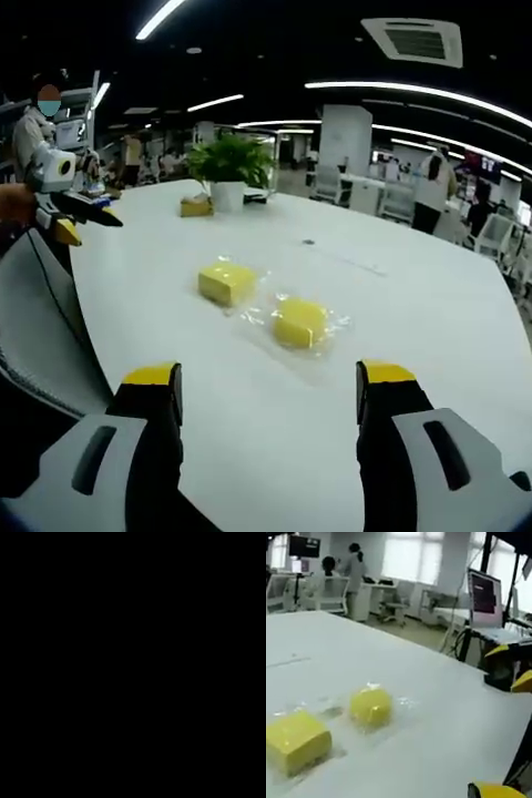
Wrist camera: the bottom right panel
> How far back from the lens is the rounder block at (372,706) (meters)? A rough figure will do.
0.41 metres
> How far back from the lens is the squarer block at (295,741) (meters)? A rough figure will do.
0.29 metres
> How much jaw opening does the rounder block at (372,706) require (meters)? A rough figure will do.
0.07 metres
